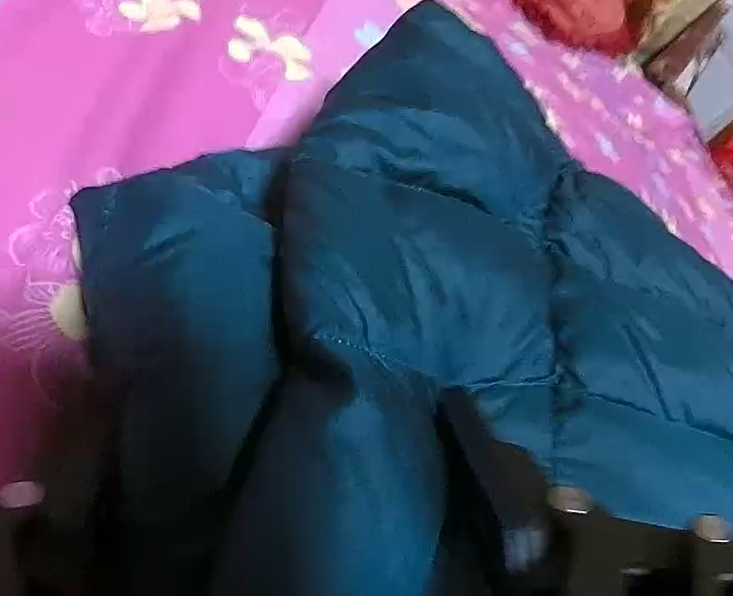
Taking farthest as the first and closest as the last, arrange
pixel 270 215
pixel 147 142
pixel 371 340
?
pixel 147 142, pixel 270 215, pixel 371 340

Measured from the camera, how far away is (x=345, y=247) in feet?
0.378

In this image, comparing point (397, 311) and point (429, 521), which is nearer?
point (429, 521)

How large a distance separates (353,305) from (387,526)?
0.045 m

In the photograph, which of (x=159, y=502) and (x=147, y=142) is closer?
(x=159, y=502)

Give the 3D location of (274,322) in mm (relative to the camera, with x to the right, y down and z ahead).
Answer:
(-19, 5, 106)

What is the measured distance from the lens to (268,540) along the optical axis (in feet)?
0.255

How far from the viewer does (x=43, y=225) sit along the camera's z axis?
12.0 cm

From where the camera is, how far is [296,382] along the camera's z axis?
0.096 metres

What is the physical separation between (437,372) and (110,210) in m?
0.089

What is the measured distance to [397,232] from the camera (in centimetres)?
12.8

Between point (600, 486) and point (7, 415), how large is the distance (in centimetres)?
15.3

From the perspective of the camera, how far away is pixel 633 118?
0.698m

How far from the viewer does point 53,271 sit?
0.384 feet

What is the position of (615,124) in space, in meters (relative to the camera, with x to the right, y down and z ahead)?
(0.305, -0.200, 0.561)

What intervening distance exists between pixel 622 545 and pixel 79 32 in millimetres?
219

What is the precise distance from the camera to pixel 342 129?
14.0 centimetres

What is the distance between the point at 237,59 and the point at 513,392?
170 millimetres

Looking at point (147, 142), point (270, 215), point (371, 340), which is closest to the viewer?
point (371, 340)

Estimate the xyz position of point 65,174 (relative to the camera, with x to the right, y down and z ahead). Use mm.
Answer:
(-86, -35, 131)

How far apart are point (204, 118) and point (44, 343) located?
0.103 meters

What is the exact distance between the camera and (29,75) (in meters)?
0.137
